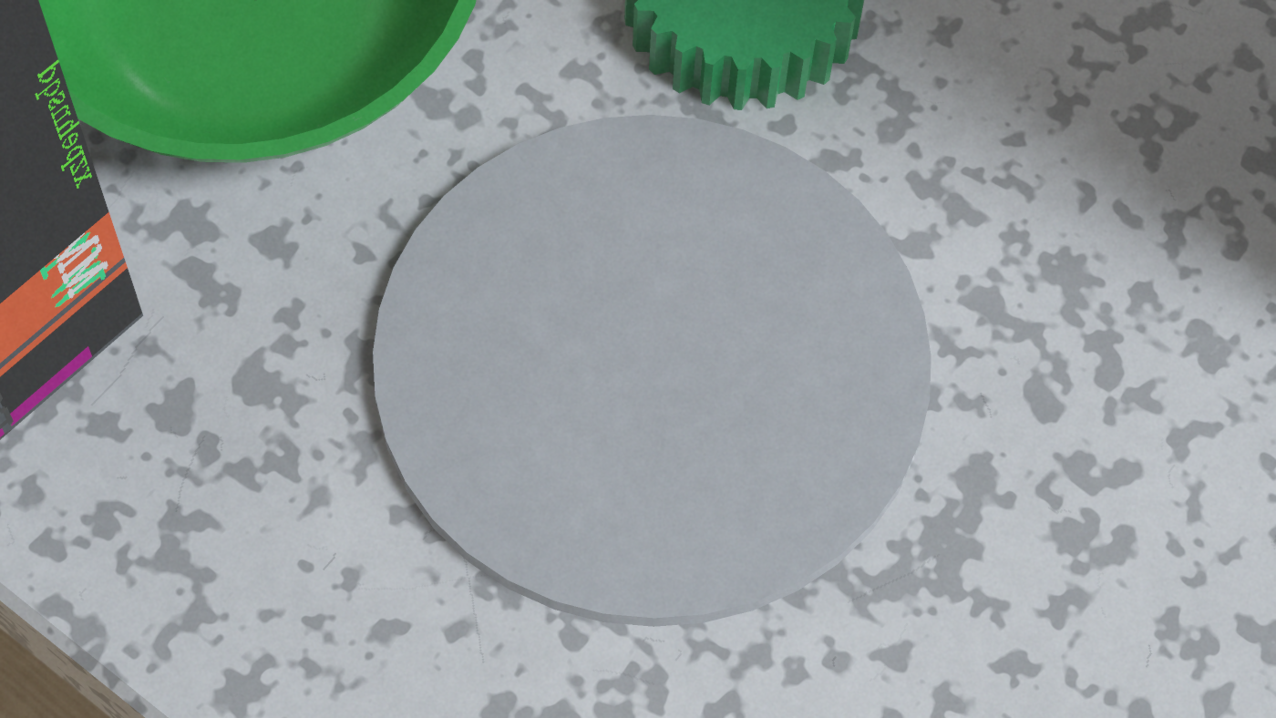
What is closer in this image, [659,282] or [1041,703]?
[1041,703]

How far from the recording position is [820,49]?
0.447 meters

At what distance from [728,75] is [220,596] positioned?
0.416 feet

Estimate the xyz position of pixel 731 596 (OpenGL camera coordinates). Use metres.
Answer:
(0.015, -0.038, -0.409)

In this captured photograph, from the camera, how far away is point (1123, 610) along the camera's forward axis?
0.414 m

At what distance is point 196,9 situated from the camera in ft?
1.494

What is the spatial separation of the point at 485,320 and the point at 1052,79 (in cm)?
11.3

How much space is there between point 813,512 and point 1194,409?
6.9 centimetres

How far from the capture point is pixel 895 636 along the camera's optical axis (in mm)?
411

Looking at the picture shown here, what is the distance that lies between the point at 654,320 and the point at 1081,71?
9.4 cm

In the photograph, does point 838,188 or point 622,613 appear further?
point 838,188

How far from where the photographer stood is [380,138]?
17.69 inches

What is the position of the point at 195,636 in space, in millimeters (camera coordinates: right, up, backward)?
(-71, -44, -408)

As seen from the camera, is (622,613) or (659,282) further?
(659,282)

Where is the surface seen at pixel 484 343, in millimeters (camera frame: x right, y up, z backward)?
(-26, 3, -428)

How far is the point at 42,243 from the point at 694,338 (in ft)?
0.357

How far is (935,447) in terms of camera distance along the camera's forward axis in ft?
1.398

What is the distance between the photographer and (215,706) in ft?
1.323

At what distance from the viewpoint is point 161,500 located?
16.47 inches

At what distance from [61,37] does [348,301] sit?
0.069 meters

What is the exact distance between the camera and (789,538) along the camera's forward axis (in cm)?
41.4
